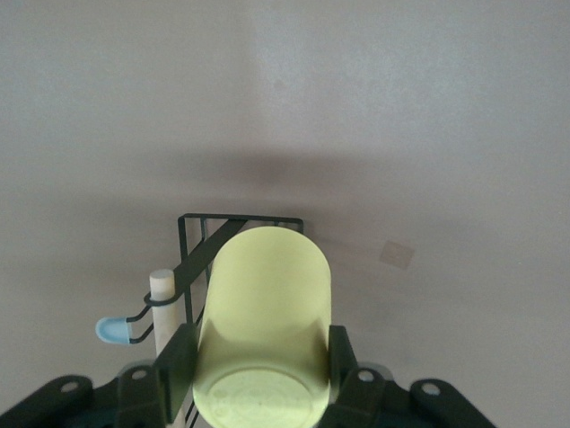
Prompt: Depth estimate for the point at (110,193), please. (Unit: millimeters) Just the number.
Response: 378

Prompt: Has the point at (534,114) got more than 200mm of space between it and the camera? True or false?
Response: True

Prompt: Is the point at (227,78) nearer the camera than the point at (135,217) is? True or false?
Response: True

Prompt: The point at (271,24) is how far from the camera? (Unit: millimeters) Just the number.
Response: 310

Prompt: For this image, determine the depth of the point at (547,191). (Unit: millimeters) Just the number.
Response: 311

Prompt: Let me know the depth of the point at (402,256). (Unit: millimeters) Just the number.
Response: 347

